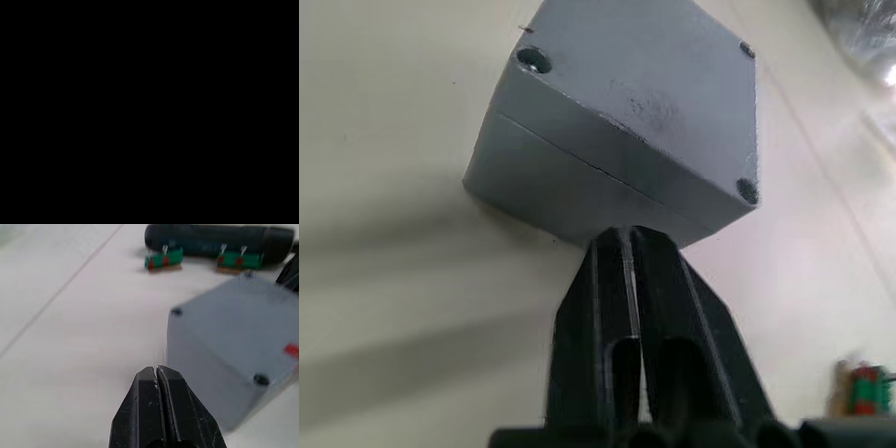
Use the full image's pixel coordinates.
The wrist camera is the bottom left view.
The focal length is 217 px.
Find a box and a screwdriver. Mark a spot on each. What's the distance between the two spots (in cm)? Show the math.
Box: at (221, 350), depth ≈ 11.5 cm
Screwdriver: at (217, 238), depth ≈ 24.8 cm
Offset in the image plane ≈ 14.4 cm
Depth offset = 24.8 - 11.5 = 13.3 cm
Total distance = √(offset in the image plane² + depth offset²) = √(14.4² + 13.3²) = 19.6 cm
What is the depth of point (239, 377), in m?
0.107
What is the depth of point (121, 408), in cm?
6.8
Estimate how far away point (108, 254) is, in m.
0.297
